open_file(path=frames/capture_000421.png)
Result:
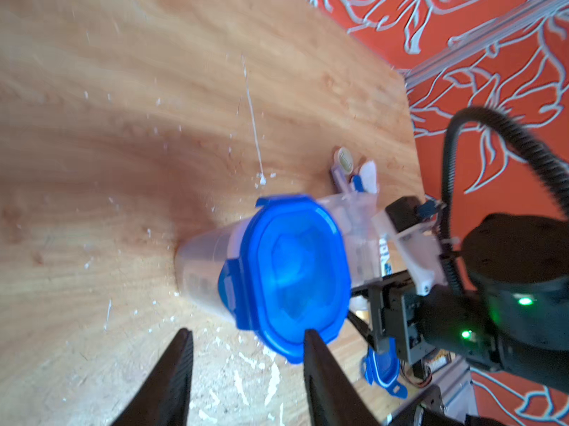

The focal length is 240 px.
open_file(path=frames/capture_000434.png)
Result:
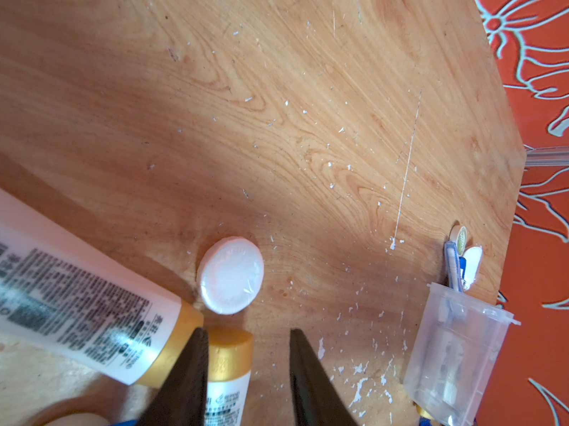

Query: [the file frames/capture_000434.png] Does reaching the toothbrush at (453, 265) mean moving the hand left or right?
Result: right
